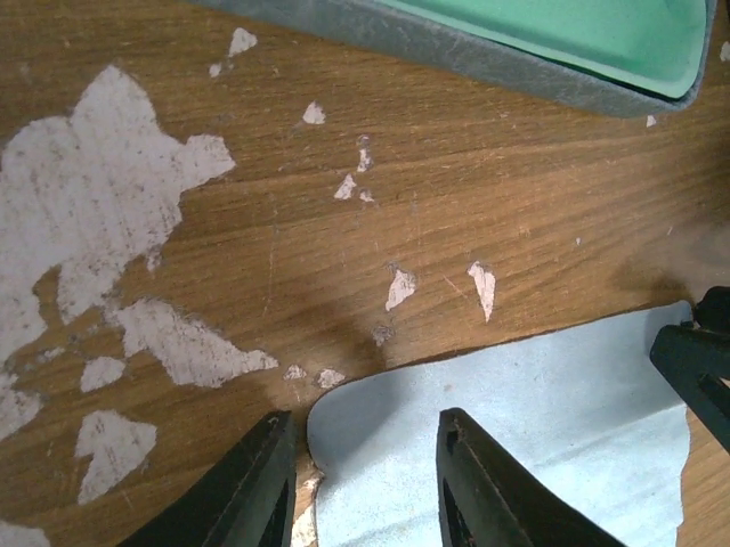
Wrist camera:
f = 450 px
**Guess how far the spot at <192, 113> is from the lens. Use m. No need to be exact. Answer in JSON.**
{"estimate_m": 0.08}

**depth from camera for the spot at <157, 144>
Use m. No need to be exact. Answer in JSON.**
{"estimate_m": 0.08}

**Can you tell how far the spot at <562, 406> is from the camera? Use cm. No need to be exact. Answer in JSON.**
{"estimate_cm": 13}

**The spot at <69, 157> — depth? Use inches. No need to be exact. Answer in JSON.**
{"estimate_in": 3}

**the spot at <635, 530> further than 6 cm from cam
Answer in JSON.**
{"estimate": true}

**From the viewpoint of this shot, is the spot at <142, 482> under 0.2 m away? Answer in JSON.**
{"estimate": true}

